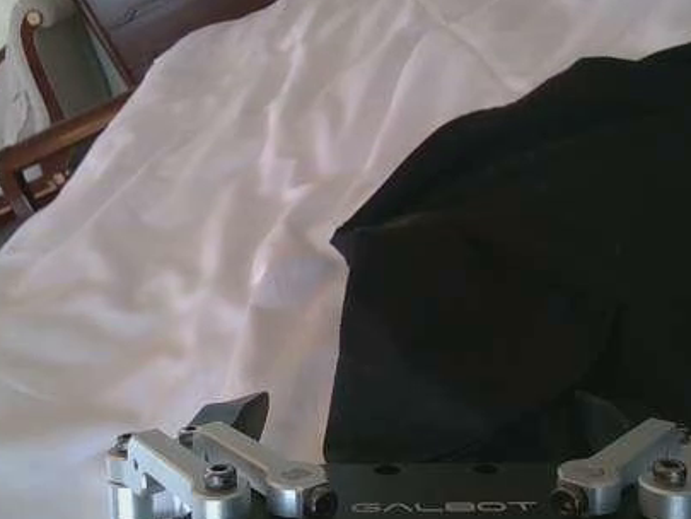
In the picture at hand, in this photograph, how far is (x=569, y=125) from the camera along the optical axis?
0.350 meters

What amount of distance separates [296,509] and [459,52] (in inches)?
19.60

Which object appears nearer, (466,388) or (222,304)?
(466,388)

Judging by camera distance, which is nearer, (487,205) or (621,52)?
(487,205)

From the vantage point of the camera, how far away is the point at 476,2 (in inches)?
27.83

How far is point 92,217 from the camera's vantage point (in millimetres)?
575

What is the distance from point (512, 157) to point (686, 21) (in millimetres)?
199

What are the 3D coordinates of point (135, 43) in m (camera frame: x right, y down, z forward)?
(-0.862, -0.890, 2.808)

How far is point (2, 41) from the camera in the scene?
10.379 ft

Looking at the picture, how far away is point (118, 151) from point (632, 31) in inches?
20.95

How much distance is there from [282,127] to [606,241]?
0.403 m

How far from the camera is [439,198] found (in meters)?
0.357

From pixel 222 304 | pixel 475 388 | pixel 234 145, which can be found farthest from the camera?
pixel 234 145

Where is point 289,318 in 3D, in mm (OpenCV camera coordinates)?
(-28, 29, 340)

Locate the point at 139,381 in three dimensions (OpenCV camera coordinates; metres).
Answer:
(-0.107, 0.063, 0.356)

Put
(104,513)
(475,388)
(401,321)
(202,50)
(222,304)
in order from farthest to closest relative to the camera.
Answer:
(202,50) → (222,304) → (104,513) → (401,321) → (475,388)

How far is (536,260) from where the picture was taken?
27.5cm

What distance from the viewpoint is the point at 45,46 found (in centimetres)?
258.8

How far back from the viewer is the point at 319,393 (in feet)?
0.954

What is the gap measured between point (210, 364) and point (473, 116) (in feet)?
0.653

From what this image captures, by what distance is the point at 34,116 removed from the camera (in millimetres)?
2714

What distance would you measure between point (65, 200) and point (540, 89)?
0.479m

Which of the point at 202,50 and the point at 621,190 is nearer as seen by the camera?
the point at 621,190
